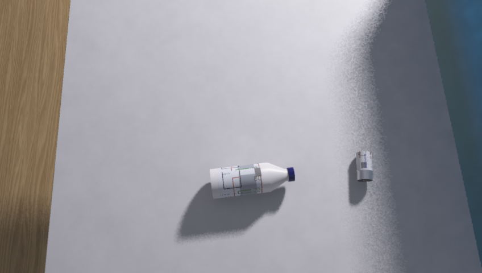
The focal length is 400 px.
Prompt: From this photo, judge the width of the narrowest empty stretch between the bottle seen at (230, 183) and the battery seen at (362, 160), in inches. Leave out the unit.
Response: 5.4

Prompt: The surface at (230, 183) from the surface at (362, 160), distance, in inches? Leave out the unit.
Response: 11.3

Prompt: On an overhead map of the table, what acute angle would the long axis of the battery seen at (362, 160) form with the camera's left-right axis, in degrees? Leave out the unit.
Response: 87

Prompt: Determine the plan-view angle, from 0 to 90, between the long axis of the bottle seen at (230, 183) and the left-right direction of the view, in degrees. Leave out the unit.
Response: 7

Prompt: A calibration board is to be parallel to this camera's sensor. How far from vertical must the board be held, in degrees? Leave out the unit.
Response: 73

